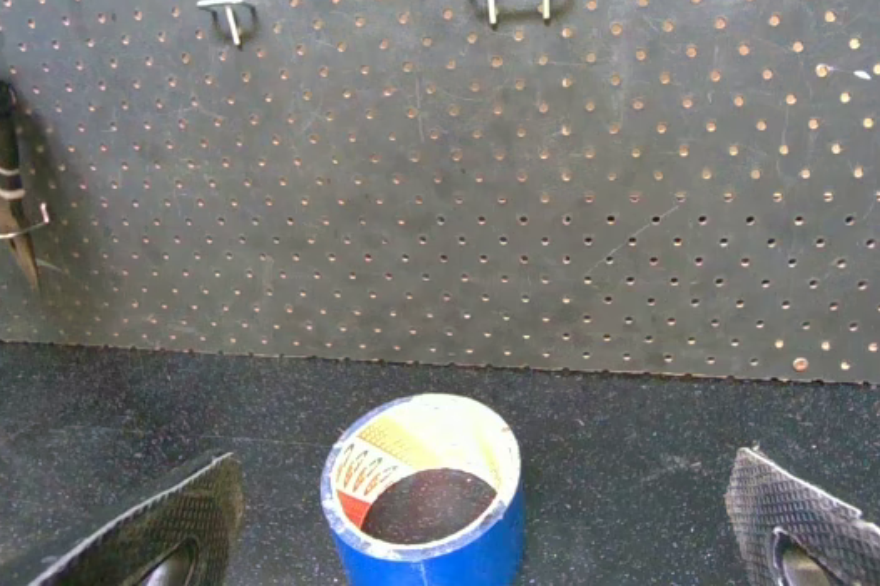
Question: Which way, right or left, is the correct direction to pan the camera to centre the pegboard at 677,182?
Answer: right

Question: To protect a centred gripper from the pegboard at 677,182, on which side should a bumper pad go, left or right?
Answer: right

